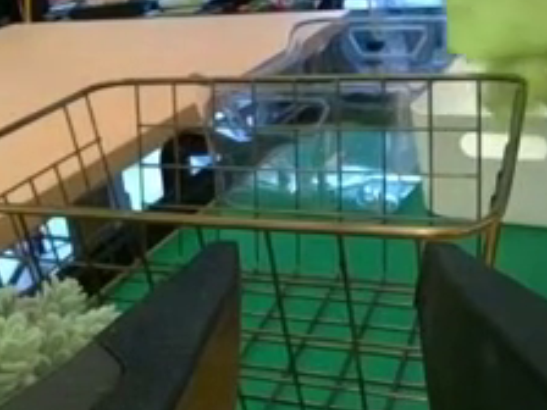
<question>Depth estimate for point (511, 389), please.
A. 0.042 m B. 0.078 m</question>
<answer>B</answer>
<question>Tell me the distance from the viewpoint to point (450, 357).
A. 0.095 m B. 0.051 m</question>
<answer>A</answer>
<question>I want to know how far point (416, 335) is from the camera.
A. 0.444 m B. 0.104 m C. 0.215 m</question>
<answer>A</answer>
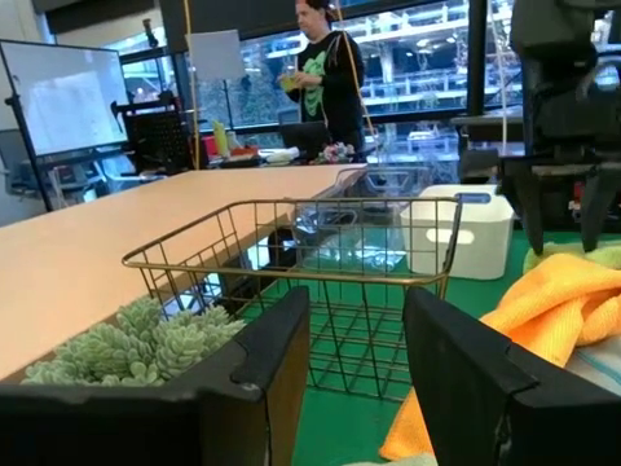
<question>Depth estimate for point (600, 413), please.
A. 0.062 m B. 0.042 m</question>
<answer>B</answer>
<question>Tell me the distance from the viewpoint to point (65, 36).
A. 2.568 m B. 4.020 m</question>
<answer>B</answer>
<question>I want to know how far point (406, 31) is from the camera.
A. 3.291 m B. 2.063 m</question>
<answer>A</answer>
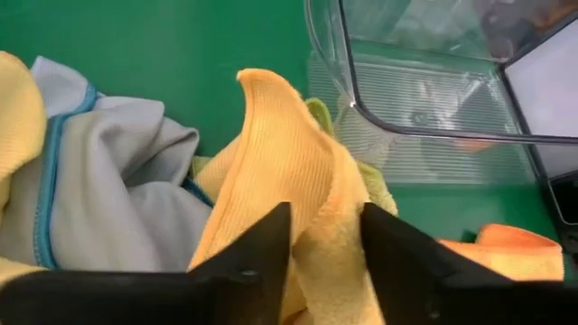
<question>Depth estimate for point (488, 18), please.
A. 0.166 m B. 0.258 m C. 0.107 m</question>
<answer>B</answer>
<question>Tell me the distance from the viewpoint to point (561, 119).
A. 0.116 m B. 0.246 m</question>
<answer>B</answer>
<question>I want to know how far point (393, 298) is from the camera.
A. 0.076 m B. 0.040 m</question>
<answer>A</answer>
